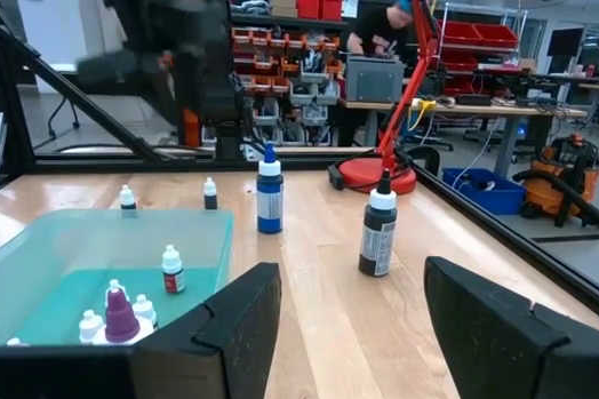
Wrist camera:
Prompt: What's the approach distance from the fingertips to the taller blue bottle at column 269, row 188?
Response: 0.340 m.

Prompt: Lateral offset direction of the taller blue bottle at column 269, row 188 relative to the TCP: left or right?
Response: Left.

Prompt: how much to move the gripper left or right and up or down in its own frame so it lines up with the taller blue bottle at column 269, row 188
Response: 0.072 m left, 0.081 m down.

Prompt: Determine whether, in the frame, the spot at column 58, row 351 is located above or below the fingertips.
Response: Below.

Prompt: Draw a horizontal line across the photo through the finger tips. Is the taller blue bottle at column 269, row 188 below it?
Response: No.

